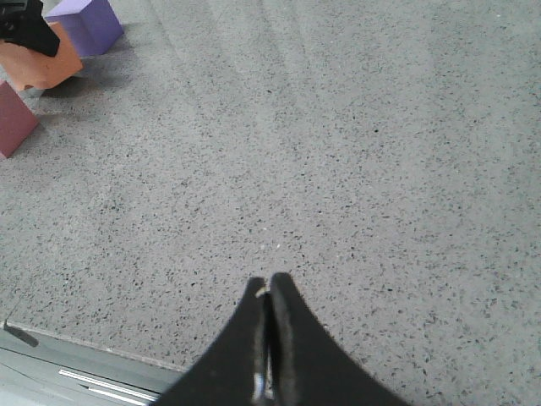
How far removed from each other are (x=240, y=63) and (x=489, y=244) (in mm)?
322

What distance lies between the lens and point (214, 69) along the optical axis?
474 mm

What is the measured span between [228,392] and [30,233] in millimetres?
360

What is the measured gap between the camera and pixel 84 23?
0.54 metres

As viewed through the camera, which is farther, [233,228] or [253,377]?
[233,228]

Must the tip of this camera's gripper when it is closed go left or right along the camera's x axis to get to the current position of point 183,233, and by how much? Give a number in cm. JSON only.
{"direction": "left", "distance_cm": 6.8}

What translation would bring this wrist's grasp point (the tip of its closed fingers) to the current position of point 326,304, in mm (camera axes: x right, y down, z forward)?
(33, 36, 139)

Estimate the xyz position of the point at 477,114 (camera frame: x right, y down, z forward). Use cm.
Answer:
(16.5, -6.2, 33.1)

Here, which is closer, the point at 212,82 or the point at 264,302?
the point at 264,302

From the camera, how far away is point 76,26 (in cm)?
54.3

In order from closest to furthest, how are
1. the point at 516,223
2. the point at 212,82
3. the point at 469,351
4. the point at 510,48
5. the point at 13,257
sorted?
the point at 469,351
the point at 516,223
the point at 13,257
the point at 510,48
the point at 212,82

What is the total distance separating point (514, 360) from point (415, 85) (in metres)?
0.24

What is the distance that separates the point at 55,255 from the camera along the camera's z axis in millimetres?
338

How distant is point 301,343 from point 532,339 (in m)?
0.20

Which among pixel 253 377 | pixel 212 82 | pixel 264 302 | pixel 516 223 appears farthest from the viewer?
pixel 212 82

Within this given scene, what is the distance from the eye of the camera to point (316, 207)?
30.8 cm

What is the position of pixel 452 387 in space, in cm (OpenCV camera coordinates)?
(9.3, 9.8, 21.1)

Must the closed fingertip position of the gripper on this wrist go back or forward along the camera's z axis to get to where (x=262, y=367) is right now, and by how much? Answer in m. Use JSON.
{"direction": "back", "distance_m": 0.042}

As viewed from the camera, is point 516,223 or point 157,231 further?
point 157,231

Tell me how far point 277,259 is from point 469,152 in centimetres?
16.1

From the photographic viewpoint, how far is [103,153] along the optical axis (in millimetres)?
416

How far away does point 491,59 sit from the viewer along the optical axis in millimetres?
371

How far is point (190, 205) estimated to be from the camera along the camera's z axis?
34.0cm

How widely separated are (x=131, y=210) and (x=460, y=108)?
0.28m

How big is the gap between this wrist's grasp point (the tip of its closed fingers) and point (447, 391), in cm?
14.5

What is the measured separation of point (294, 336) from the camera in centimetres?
8.1

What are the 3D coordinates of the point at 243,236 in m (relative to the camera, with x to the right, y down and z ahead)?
(-0.018, 0.032, 0.306)
